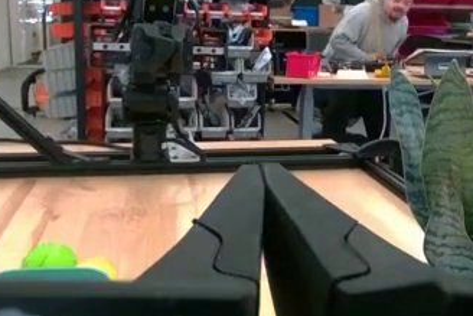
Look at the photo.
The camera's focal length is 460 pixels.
tool tip to the lime green ball (centimeters) ... 39
